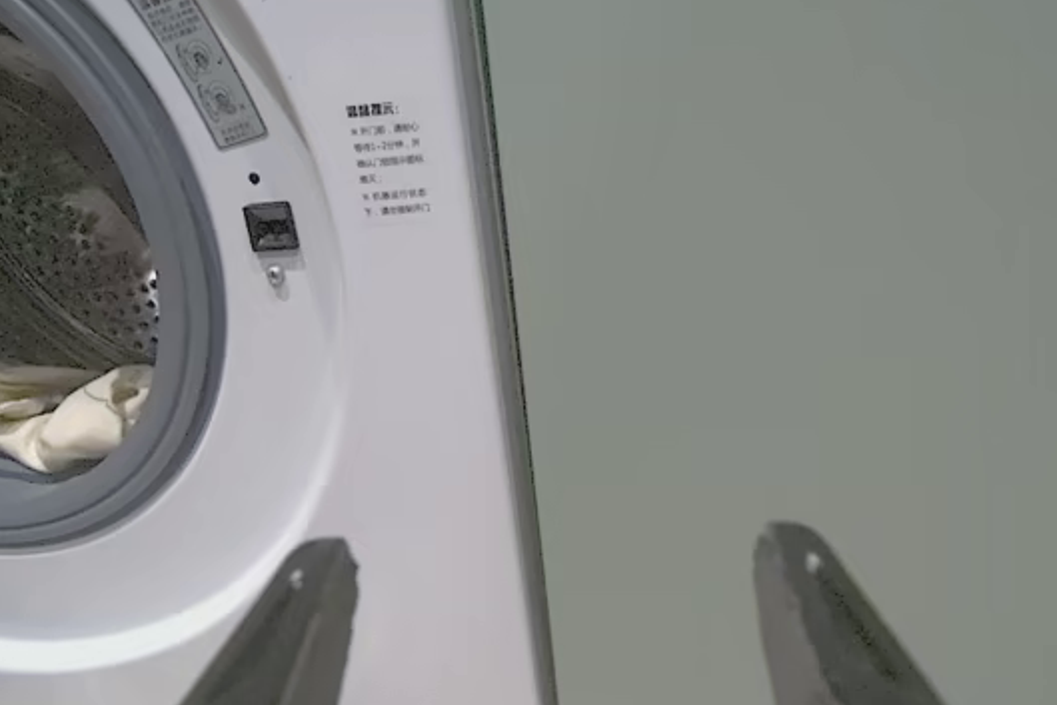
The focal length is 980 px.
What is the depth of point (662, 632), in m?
0.523
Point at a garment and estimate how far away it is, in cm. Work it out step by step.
Location: (52, 414)
Opposite edges: (37, 470), (40, 366)
Size in the image = √((40 − 37)² + (470 − 366)²) = 104 px
True size ≈ 6.8 cm
Depth = focal length × true size / size in the image = 980 × 6.8 / 104 = 64.1 cm
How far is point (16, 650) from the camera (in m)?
0.587
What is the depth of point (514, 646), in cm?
53.6
